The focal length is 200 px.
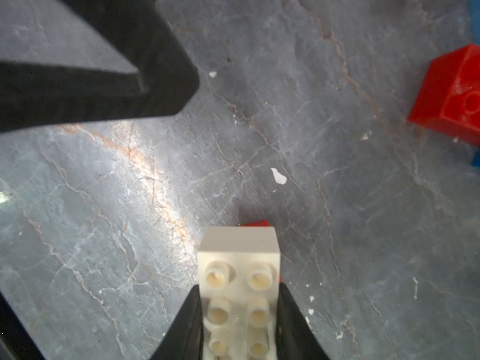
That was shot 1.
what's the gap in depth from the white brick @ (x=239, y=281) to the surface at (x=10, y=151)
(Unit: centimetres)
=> 3.4 cm
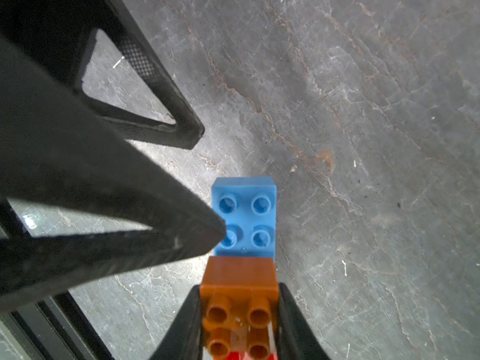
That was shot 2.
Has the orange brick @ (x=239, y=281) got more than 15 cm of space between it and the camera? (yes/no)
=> no
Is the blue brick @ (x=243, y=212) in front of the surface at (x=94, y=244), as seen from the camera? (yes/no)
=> no
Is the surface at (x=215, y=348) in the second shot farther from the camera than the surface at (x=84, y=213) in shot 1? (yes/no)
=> no
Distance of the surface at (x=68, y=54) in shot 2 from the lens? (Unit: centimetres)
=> 7.9 cm
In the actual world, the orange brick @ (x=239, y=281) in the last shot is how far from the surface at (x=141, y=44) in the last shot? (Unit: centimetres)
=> 9.9 cm
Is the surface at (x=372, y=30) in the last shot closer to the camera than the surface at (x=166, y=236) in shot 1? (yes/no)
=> no
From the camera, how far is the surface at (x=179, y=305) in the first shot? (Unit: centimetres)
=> 13.1 cm
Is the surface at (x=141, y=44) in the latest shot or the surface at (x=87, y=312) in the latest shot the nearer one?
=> the surface at (x=141, y=44) in the latest shot
